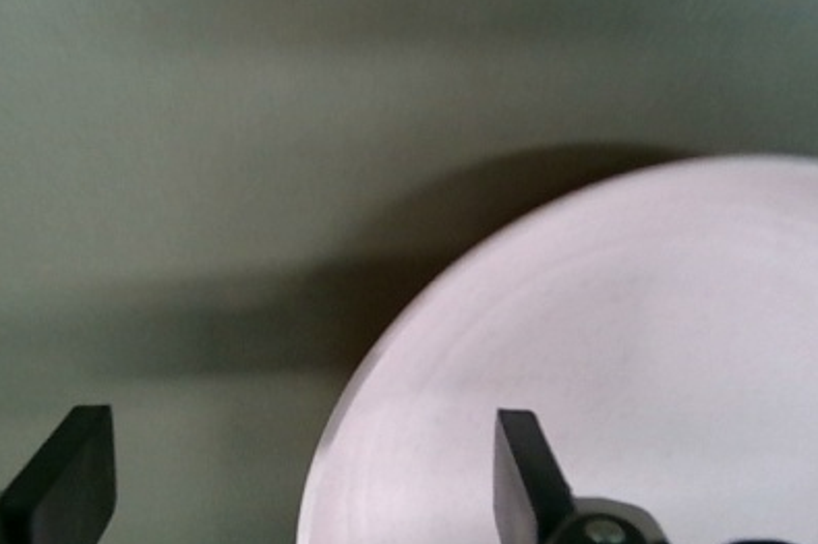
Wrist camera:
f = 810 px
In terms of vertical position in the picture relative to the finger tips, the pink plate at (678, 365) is further up.
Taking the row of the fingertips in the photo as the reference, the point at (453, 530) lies below it.
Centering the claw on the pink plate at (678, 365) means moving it 9.9 cm right and 0.3 cm up.
